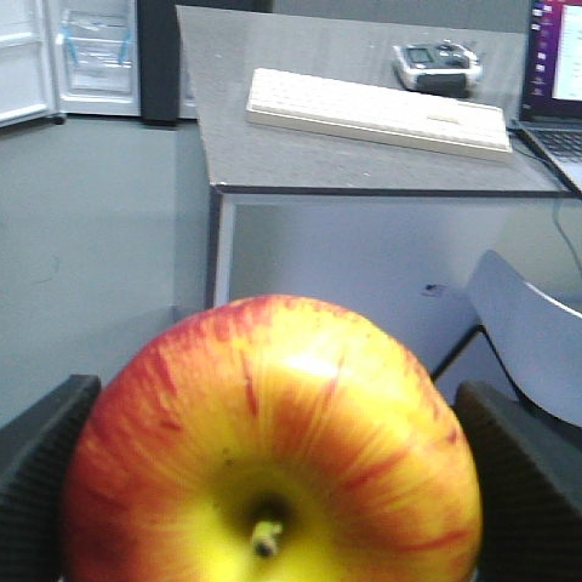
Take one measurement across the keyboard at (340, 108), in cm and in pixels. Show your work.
Physical size ≈ 42.8 cm
Edge pixels: (249, 94), (507, 136)
Apparent size = √((507 - 249)² + (136 - 94)²) = 261 px
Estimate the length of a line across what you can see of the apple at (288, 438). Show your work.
Physical size ≈ 6.3 cm
Edge pixels: (80, 438), (464, 438)
Apparent size = 464 - 80 = 384 px
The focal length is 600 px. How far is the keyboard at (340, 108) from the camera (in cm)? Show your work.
Depth = focal length · physical size / apparent size = 600 · 42.8 / 261 = 98.4 cm
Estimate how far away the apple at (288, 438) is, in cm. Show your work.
Depth = focal length · physical size / apparent size = 600 · 6.3 / 384 = 9.8 cm
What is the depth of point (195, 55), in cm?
117.2
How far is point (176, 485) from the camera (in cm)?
9.2
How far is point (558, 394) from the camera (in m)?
1.147
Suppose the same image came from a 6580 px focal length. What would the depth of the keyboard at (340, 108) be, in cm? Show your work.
Depth = focal length · physical size / apparent size = 6580 · 42.8 / 261 = 1079.0 cm
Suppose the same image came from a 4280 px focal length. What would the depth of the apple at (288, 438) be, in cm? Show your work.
Depth = focal length · physical size / apparent size = 4280 · 6.3 / 384 = 70.2 cm
